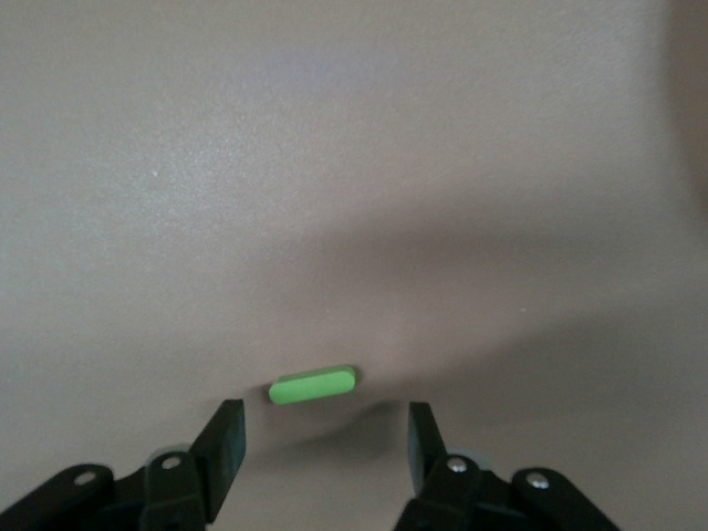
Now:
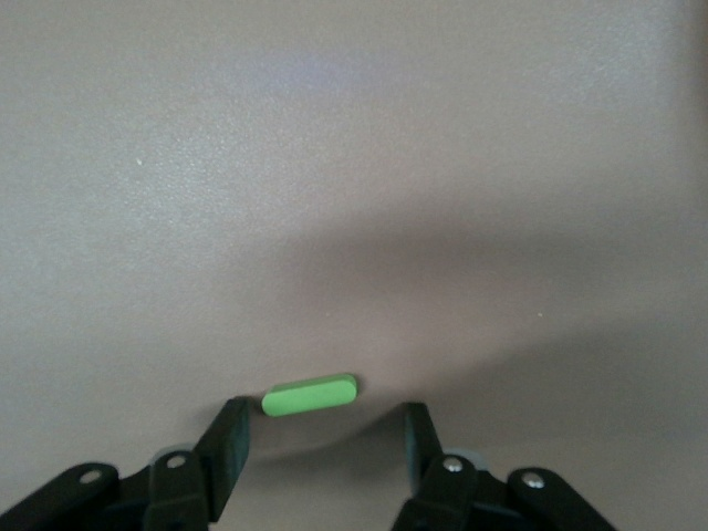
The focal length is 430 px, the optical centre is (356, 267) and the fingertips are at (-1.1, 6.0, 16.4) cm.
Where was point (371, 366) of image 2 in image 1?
[369, 358]
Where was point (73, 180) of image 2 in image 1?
[95, 191]
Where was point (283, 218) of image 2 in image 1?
[287, 223]
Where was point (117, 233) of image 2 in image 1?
[135, 239]
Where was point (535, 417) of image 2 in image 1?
[530, 401]
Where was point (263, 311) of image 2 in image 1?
[270, 308]
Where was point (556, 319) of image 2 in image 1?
[541, 313]
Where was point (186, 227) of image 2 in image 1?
[198, 232]
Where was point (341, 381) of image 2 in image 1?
[341, 372]
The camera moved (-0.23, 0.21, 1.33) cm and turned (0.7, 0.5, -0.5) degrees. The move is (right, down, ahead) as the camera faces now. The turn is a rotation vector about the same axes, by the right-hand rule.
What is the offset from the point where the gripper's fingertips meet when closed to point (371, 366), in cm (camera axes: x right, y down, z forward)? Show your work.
Same point in image 1: (369, 358)
Lens distortion: small
With the camera's turn undone = (369, 358) rotated by (-0.7, -0.5, 0.5) degrees = (364, 364)
Disparity in x = 364 - 371 = -7 px, too small to triangulate
Depth by eye ~ 15.0 cm
Right of the camera = (x - centre x) * depth / focal length = (371 - 356) * 15.0 / 430 = 0.5 cm
Down from the camera = (y - centre y) * depth / focal length = (366 - 267) * 15.0 / 430 = 3.5 cm
Offset = (right, down, depth) - fingertips = (0.5, 3.5, 15.0) - (-1.1, 6.0, 16.4) = (1.6, -2.5, -1.4) cm
If I closed now, would that point be between the fingertips? no
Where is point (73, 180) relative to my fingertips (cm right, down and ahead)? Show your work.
Same point in image 1: (95, 191)
Lens distortion: small
With the camera's turn undone = (95, 191) rotated by (-0.7, -0.5, 0.5) degrees = (91, 194)
Disparity in x = 91 - 73 = 18 px
Pixels from centre = 91 - 356 = -265 px
Depth = (focal length * move right - pixels from centre * move ahead) / disparity = (430 * (-0.23) - (-265) * 1.33) / 18 = (-98.9 - (-352.45)) / 18 = 253.55 / 18 = 14.1 cm
Right of the camera = (x - centre x) * depth / focal length = (73 - 356) * 14.1 / 430 = -9.3 cm
Down from the camera = (y - centre y) * depth / focal length = (180 - 267) * 14.1 / 430 = -2.9 cm
Offset = (right, down, depth) - fingertips = (-9.3, -2.9, 14.1) - (-1.1, 6.0, 16.4) = (-8.2, -8.9, -2.3) cm
If I closed now, would that point be between the fingertips? no
